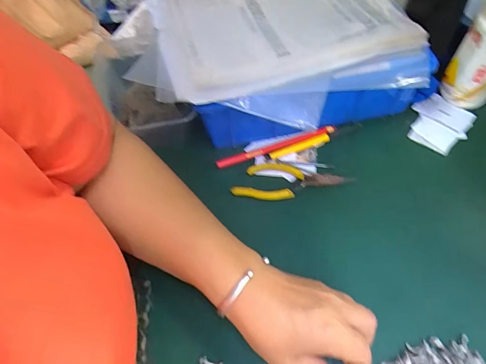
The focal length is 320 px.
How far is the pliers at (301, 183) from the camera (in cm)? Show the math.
Opposite edges: (230, 191), (351, 179)
Actual size across the line of sight ≈ 14.4 cm
Apparent size = √((351 - 230)² + (191 - 179)²) = 122 px
Depth = focal length × actual size / apparent size = 320 × 14.4 / 122 = 37.8 cm
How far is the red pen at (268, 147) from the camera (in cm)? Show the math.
Opposite edges: (216, 165), (334, 126)
Actual size across the line of sight ≈ 15.9 cm
Apparent size = √((334 - 216)² + (165 - 126)²) = 124 px
Depth = focal length × actual size / apparent size = 320 × 15.9 / 124 = 41.0 cm
